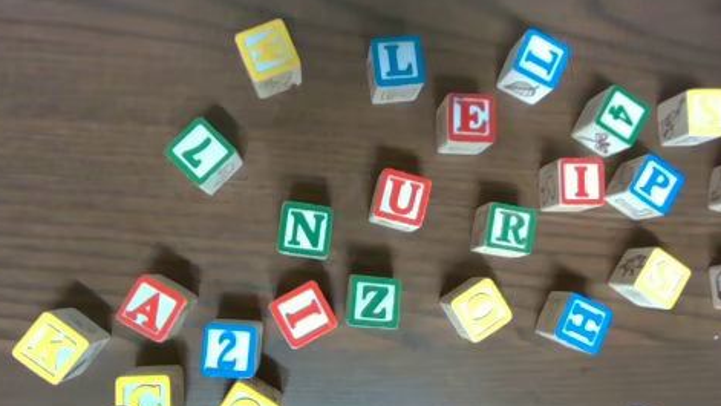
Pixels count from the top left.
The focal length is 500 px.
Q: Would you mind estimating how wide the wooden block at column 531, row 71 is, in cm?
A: 3.6 cm
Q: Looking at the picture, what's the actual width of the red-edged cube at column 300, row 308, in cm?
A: 3.1 cm
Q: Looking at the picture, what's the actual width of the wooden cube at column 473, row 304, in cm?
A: 3.3 cm
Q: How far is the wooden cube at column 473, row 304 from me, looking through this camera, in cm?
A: 30.0 cm
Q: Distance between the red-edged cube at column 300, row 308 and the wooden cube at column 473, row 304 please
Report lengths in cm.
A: 10.3 cm
